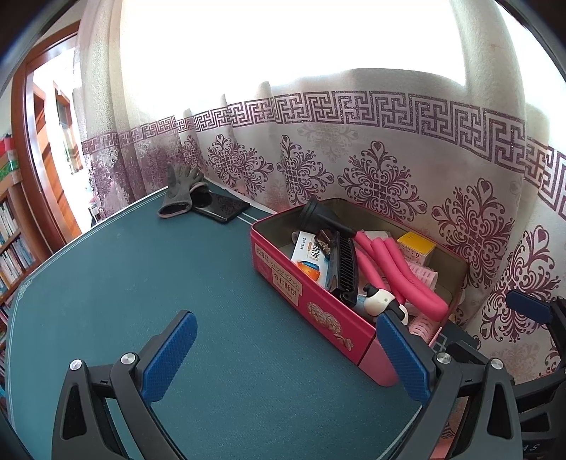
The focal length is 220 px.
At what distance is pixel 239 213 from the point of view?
0.427m

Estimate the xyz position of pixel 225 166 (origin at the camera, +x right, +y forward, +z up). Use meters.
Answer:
(-0.159, 0.518, 0.215)

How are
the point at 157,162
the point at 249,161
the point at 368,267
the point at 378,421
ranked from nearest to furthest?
the point at 378,421 → the point at 368,267 → the point at 249,161 → the point at 157,162

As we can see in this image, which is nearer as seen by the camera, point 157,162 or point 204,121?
point 204,121

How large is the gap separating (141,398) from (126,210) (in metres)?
0.644

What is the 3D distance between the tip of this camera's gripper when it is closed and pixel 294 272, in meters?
0.082

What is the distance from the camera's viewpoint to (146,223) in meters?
0.435

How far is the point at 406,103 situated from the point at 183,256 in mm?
395

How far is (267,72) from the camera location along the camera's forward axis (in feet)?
0.880

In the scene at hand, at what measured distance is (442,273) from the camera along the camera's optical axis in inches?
9.56

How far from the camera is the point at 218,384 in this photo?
0.182 m

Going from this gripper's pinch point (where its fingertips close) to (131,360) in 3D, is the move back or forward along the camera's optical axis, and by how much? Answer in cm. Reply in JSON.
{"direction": "back", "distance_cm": 6.9}

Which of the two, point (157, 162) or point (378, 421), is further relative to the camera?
point (157, 162)

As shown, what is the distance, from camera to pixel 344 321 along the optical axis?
0.170 m

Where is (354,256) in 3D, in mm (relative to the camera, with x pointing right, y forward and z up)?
(76, 234, -7)

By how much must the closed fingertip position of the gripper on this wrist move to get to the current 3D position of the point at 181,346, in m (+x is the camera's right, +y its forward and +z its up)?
(-0.050, -0.041, -0.012)

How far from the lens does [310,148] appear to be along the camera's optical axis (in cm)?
32.2

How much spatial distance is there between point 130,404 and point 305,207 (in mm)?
275

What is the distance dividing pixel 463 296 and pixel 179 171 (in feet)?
2.159

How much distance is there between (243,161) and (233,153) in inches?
5.06

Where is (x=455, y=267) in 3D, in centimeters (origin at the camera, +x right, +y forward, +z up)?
(22.0, 22.1, -2.4)

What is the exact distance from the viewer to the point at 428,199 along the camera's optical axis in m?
0.231

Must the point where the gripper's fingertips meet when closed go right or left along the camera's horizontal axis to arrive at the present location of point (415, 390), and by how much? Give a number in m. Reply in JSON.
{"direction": "right", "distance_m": 0.050}

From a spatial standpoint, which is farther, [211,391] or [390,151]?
[390,151]

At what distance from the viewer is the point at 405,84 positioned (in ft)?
0.550

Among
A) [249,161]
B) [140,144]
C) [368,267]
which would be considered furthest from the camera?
[140,144]

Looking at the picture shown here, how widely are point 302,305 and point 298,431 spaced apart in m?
0.130
